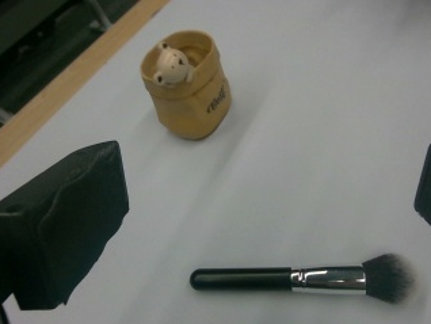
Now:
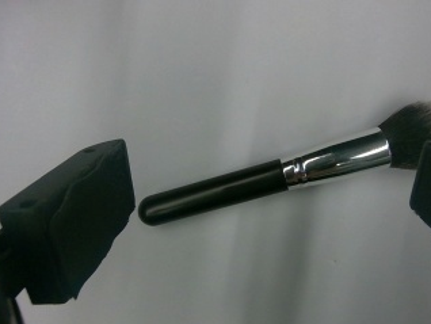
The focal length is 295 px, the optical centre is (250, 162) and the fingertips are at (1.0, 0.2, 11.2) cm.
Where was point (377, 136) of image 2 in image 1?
[360, 268]
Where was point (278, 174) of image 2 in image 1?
[287, 276]
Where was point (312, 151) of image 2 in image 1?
[313, 267]
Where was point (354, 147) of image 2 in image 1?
[342, 272]
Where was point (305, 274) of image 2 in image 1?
out of view
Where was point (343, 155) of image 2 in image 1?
[334, 275]
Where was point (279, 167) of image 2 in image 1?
[289, 272]
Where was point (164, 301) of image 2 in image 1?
out of view
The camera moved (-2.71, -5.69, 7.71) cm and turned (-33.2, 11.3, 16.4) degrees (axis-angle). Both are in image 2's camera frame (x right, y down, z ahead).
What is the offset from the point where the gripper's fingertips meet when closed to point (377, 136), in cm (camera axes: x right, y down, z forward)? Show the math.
In image 1: (360, 268)
Lens distortion: small
Corrected for the turn = (360, 268) rotated by (33.2, -11.3, -16.4) degrees = (296, 67)
Parallax in x = 296 - 377 = -81 px
Pixels from centre = 296 - 250 = 46 px
Depth = (focal length · move right - pixels from centre · move ahead) / parallax = (295 · (-2.71) - 46 · 7.71) / (-81) = (-799.45 - 354.66) / (-81) = -1154.11 / (-81) = 14.2 cm
Right of the camera = (x - centre x) · depth / focal length = (377 - 250) · 14.2 / 295 = 6.1 cm
Down from the camera = (y - centre y) · depth / focal length = (136 - 162) · 14.2 / 295 = -1.3 cm
From the fingertips = (right, down, depth) - fingertips = (6.1, -1.3, 14.2) - (1.0, 0.2, 11.2) = (5.1, -1.5, 3.0) cm
Would the fingertips close on that exact spot? no
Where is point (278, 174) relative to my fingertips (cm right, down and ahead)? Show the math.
In image 1: (287, 276)
Lens distortion: small
Corrected for the turn = (287, 276) rotated by (33.2, -11.3, -16.4) degrees = (232, 94)
Parallax in y = 94 - 174 = -80 px
Pixels from centre = 94 - 162 = -68 px
Depth = (focal length · move down - pixels from centre · move ahead) / parallax = (295 · (-5.69) - (-68) · 7.71) / (-80) = (-1678.55 - (-524.28)) / (-80) = -1154.27 / (-80) = 14.4 cm
Right of the camera = (x - centre x) · depth / focal length = (278 - 250) · 14.4 / 295 = 1.4 cm
Down from the camera = (y - centre y) · depth / focal length = (174 - 162) · 14.4 / 295 = 0.6 cm
From the fingertips = (right, down, depth) - fingertips = (1.4, 0.6, 14.4) - (1.0, 0.2, 11.2) = (0.4, 0.4, 3.2) cm
Would the fingertips close on that exact spot? no
